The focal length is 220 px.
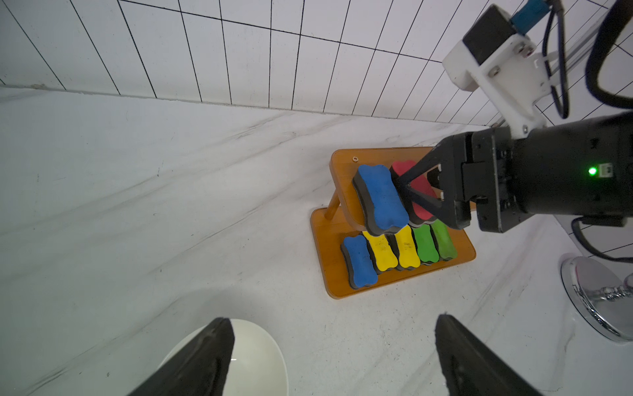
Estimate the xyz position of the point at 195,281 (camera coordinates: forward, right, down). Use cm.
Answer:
(28.3, -16.8, 9.8)

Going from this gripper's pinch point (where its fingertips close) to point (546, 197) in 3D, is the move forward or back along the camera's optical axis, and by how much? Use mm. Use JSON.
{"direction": "forward", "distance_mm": 39}

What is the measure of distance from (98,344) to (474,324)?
19.32 inches

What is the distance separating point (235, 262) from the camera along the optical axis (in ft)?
1.002

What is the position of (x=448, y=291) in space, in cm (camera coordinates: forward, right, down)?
(37.0, 20.0, 14.3)

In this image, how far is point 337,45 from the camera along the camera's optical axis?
1.368 ft

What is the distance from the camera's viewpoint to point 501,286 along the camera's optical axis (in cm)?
40.4

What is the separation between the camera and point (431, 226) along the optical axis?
381mm

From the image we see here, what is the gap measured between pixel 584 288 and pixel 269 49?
72.3 centimetres

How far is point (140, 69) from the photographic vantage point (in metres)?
0.370

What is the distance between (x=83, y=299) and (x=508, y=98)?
43.9 cm

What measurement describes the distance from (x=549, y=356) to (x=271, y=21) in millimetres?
677

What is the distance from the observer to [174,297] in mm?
269

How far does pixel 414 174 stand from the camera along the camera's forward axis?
210 mm

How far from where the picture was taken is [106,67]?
358 millimetres

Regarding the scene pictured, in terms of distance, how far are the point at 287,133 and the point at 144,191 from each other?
254 mm

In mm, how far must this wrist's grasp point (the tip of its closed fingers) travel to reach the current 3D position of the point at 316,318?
225

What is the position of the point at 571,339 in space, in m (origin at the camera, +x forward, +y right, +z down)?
(0.387, 0.425, 0.230)

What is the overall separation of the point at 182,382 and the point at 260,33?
17.09 inches

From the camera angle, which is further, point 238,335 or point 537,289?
point 537,289

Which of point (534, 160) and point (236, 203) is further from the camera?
point (236, 203)

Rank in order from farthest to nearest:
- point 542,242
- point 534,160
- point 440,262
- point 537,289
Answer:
1. point 542,242
2. point 537,289
3. point 440,262
4. point 534,160

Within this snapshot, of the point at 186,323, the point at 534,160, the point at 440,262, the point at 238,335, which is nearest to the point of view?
the point at 534,160

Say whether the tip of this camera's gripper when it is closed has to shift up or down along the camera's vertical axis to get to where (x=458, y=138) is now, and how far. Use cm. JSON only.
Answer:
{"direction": "up", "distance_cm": 9.3}

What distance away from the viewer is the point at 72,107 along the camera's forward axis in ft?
1.176

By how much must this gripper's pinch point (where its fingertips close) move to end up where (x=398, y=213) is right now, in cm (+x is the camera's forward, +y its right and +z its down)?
(11.4, 6.6, -3.8)
